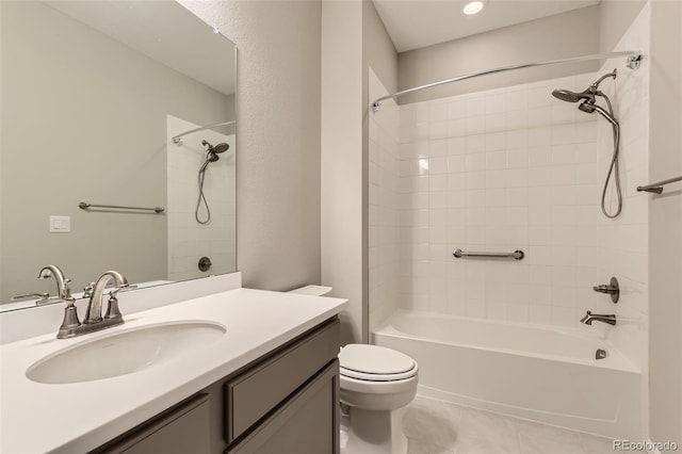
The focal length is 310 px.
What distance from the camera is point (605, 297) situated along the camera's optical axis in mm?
2082

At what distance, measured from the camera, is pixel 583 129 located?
224 cm

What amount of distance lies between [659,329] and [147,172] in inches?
89.4

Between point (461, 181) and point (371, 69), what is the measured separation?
3.75 ft

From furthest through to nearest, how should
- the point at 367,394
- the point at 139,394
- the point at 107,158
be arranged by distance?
the point at 367,394 > the point at 107,158 > the point at 139,394

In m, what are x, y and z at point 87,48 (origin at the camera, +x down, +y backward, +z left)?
(-0.52, -0.91, 0.74)

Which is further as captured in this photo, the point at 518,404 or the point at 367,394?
the point at 518,404

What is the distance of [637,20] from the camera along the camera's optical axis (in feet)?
5.43

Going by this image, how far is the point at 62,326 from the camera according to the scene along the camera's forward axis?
2.57ft

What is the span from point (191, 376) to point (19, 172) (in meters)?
0.69

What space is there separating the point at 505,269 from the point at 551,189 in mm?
685

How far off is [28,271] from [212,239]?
1.92 ft

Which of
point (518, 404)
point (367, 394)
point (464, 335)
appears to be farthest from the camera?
point (464, 335)

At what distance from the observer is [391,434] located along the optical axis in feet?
4.83

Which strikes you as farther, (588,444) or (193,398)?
(588,444)

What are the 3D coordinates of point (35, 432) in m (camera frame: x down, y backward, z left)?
(0.27, -0.41, 0.40)

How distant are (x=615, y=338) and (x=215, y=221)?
2414mm

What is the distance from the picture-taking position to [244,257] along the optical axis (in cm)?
147

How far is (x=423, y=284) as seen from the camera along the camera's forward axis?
271 centimetres

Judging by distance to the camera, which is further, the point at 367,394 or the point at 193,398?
the point at 367,394

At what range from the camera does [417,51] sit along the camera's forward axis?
2768 mm

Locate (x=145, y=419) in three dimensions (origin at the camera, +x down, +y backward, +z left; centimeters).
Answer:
(30, -48, 30)

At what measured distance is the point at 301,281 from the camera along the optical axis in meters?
1.87
